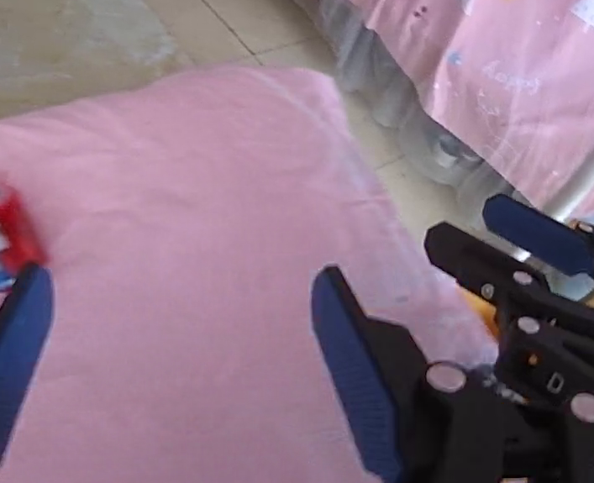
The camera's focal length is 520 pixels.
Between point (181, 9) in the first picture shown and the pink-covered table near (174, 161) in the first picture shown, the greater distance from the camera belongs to point (181, 9) in the first picture shown.
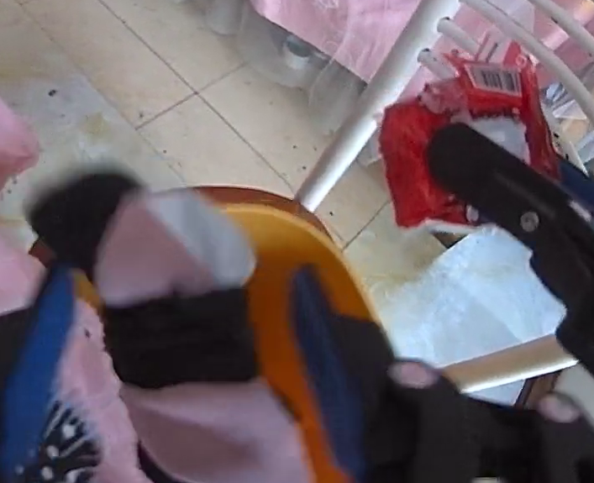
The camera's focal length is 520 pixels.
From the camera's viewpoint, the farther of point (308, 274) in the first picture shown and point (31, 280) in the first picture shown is point (308, 274) in the first picture shown.
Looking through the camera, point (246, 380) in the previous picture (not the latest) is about 22 cm away.
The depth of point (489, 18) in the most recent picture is 38 cm.
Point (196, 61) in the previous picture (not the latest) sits 139 cm from the camera.
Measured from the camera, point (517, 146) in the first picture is 113 cm away.
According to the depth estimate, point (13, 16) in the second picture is 107 cm from the camera.
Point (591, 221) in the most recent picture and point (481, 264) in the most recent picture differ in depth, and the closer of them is point (591, 221) in the most recent picture.
